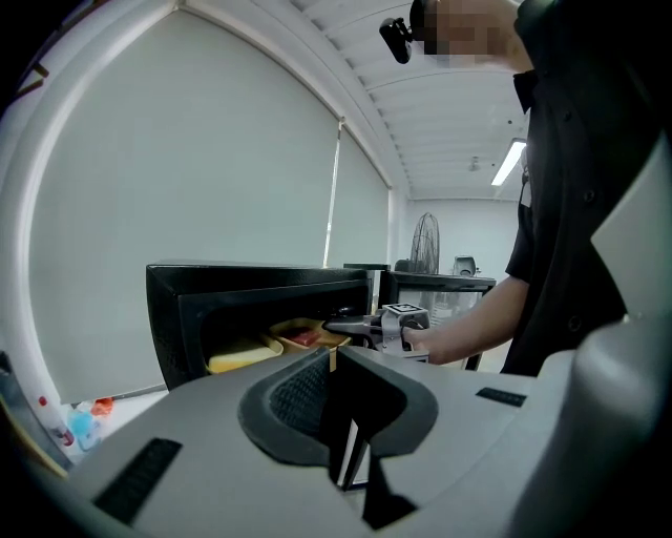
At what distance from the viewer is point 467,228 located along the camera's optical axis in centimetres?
265.8

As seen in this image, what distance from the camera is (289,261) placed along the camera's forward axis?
1.049m

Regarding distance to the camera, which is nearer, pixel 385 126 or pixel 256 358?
pixel 256 358

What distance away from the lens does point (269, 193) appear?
0.846m

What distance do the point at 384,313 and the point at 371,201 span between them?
82.79 inches

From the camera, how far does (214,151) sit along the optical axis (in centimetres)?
53.9

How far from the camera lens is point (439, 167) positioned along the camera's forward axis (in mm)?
2186

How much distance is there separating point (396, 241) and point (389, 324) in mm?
2744

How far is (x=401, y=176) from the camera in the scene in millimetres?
2527

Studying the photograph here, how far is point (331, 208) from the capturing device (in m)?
1.348

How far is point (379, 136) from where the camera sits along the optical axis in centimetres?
158.0

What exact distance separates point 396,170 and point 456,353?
113.88 inches

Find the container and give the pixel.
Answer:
(298,334)

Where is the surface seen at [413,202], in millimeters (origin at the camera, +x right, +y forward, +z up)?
(1886, 3269, 1566)

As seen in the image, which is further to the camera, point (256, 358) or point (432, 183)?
point (432, 183)

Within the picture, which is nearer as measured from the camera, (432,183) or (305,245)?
(305,245)

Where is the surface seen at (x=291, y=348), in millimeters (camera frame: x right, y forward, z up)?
(-65, 233, -126)

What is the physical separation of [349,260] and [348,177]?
89.1 cm
